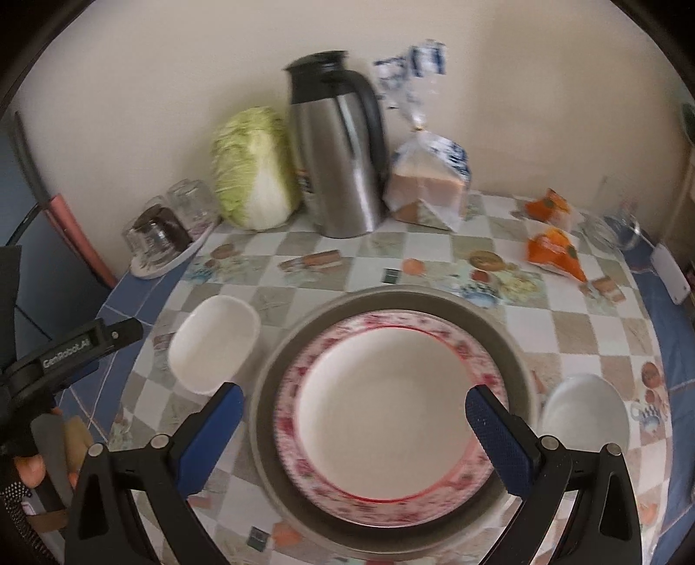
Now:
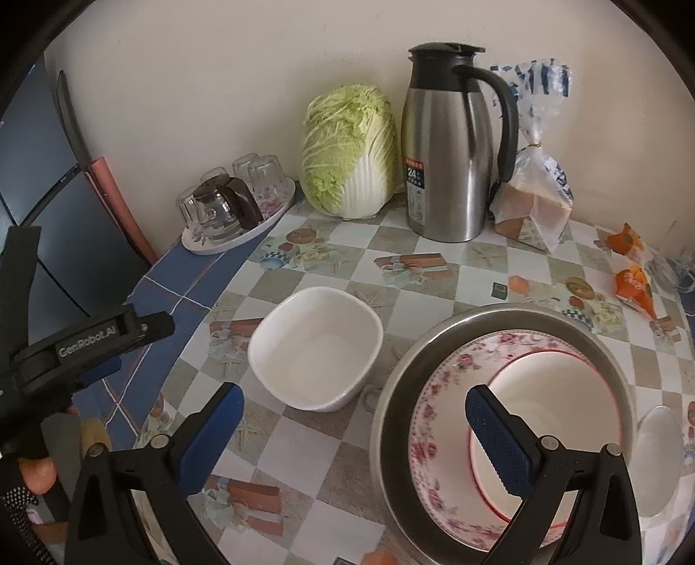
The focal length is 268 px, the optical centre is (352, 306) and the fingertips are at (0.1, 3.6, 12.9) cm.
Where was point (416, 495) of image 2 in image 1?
[281, 463]
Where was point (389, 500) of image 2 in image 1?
[264, 469]
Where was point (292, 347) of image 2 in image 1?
[208, 350]
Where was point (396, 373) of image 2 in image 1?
[269, 360]
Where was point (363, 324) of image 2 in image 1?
[249, 322]
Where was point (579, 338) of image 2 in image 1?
[456, 311]
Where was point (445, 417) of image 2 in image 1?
[307, 394]
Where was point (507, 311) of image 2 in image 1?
[373, 294]
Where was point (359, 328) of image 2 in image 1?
[248, 326]
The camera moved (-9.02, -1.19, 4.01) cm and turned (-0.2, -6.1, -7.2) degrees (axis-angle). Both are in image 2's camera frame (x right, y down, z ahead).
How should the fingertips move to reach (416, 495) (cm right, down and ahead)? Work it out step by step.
Match in image 1: (281, 463)
Lens distortion: too large to triangulate
Depth by eye ~ 14.0 cm
Right of the camera ~ 4.2 cm
Down from the camera ~ 12.5 cm
Offset = (right, down, depth) - fingertips = (4.2, 12.5, 14.0) - (0.1, 3.6, 12.9) = (4.1, 8.9, 1.1) cm
Is that point where the fingertips would close? no
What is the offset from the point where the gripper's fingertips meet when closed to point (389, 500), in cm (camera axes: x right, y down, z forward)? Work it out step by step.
Match in image 1: (264, 469)
Lens distortion: too large to triangulate
Depth by eye ~ 13.9 cm
Right of the camera ~ 2.4 cm
Down from the camera ~ 12.6 cm
Offset = (right, down, depth) - fingertips = (2.4, 12.6, 13.9) - (0.1, 3.6, 12.9) = (2.3, 9.0, 1.0) cm
Is that point where the fingertips would close? no
